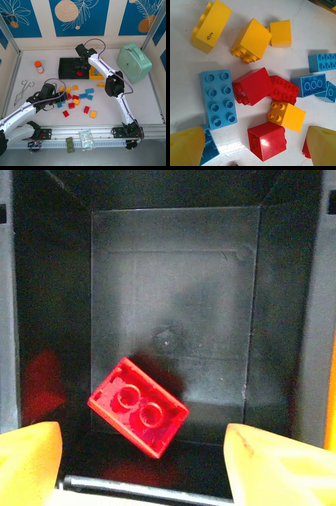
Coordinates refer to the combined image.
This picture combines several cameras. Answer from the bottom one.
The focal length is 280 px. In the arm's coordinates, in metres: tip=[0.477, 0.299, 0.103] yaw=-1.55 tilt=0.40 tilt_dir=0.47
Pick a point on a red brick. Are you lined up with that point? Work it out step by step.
Red brick: pixel (138, 407)
Where the gripper would land: (163, 385)
Offset right in the image ≈ -0.014 m
Offset up in the image ≈ -0.013 m
Image right, in the arm's axes = (cos(yaw), sin(yaw)) = (cos(-1.55), sin(-1.55)) = (0.021, -1.000)
Image up, in the arm's axes = (-sin(yaw), cos(yaw)) = (1.000, 0.021)
Move = offset right × image right + offset up × image up = -0.014 × (0.021, -1.000) + (-0.013) × (1.000, 0.021) = (-0.013, 0.014) m
Target = tip + move = (0.477, 0.299) + (-0.013, 0.014) = (0.464, 0.313) m
Distance to move = √((-0.013)² + 0.014²) = 0.019 m
Lined up (within 0.02 m)? 0.019 < 0.02, so yes
